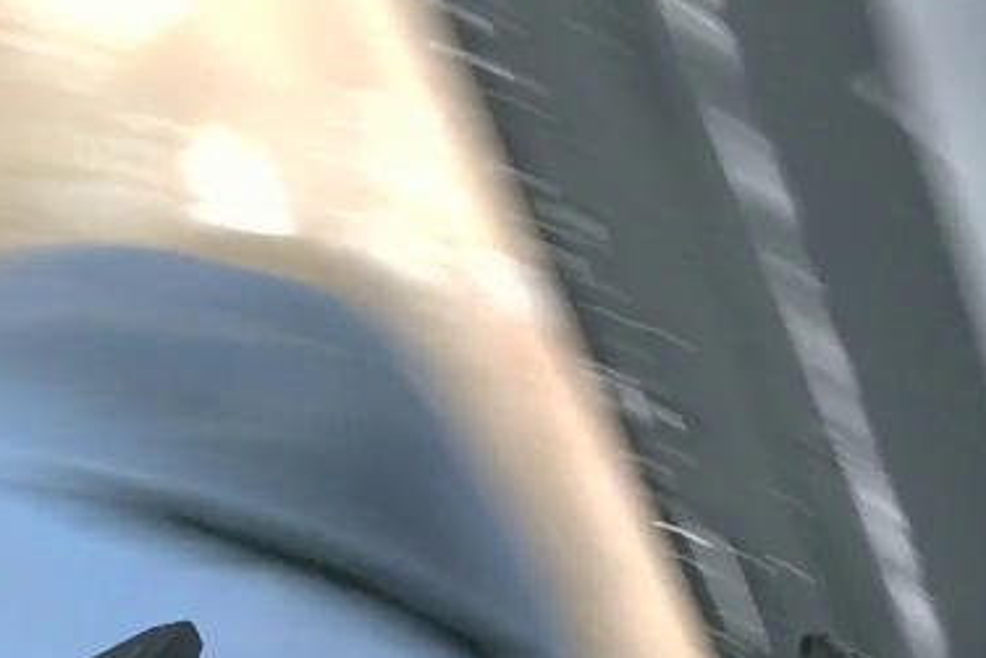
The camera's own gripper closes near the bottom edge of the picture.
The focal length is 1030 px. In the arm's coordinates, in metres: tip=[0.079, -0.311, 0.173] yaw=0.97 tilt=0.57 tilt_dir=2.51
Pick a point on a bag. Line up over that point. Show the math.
Bag: pixel (90, 520)
Going straight down, the gripper lands at: (504, 414)
Offset right in the image ≈ -0.100 m
Offset up in the image ≈ -0.014 m
Image right, in the arm's axes = (cos(yaw), sin(yaw)) = (cos(0.97), sin(0.97)) = (0.565, 0.825)
Image up, in the arm's axes = (-sin(yaw), cos(yaw)) = (-0.825, 0.565)
Move = offset right × image right + offset up × image up = -0.100 × (0.565, 0.825) + (-0.014) × (-0.825, 0.565) = (-0.045, -0.090) m
New position = tip + move = (0.079, -0.311) + (-0.045, -0.090) = (0.034, -0.401) m
Length of the move = √((-0.045)² + (-0.090)²) = 0.101 m
Already lined up (within 0.02 m)? 0.101 ≥ 0.02, so no
